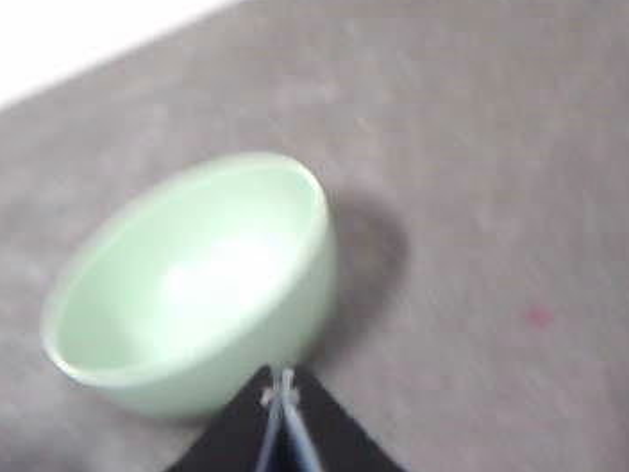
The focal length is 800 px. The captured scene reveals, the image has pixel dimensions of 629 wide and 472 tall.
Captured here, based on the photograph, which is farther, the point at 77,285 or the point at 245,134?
the point at 245,134

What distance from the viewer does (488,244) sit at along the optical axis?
354 millimetres

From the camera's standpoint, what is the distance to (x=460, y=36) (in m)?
0.516

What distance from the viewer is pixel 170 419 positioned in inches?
12.61

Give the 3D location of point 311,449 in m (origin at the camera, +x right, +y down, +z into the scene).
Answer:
(0.000, 0.026, 0.099)

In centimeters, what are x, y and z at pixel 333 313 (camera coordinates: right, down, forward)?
(0.8, 3.5, 36.3)

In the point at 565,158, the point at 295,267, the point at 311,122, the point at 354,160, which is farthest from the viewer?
the point at 311,122

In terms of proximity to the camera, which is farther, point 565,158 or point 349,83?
point 349,83

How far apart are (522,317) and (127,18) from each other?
1.986ft

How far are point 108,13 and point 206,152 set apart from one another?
320mm

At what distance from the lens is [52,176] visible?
2.106 feet

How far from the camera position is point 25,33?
0.809m

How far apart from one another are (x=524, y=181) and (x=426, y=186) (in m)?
0.051

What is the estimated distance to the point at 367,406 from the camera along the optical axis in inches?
12.30

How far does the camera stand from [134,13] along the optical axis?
794 millimetres

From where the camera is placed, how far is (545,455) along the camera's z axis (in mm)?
265

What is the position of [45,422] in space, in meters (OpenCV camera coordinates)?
(-0.133, 0.092, 0.395)

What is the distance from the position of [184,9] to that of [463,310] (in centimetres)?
55.8

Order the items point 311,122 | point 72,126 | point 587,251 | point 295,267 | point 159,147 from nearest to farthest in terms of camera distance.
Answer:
1. point 295,267
2. point 587,251
3. point 311,122
4. point 159,147
5. point 72,126

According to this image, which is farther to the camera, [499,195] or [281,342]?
[499,195]

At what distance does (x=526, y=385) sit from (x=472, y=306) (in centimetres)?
4.9

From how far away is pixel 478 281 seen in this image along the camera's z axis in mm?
340

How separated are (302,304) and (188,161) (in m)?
0.267
